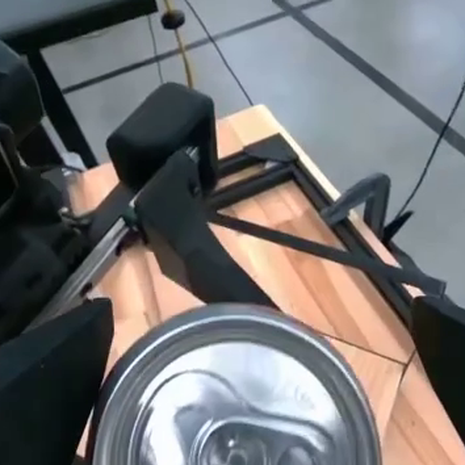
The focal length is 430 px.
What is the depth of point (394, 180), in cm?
165.8
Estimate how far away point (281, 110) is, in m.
2.020
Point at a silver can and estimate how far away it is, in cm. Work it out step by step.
Pixel: (234, 398)
Edges: (103, 388), (361, 388)
Size in pixels = 361 - 103 = 258 px
Real size ~ 5.1 cm
Depth = focal length * real size / size in pixels = 430 * 5.1 / 258 = 8.5 cm
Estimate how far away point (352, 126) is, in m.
1.886
